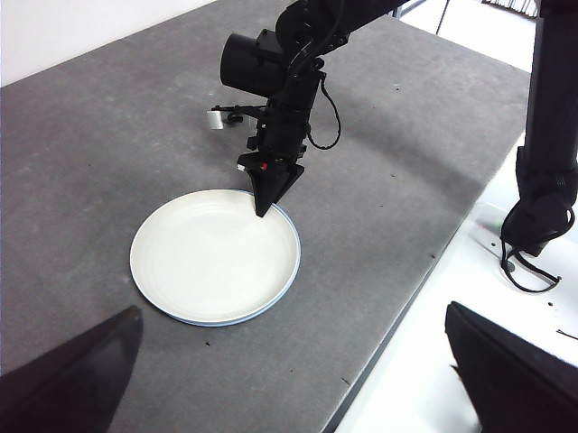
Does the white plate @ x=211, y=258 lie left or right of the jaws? Left
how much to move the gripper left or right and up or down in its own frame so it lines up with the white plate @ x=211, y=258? Left 111 mm, down 167 mm
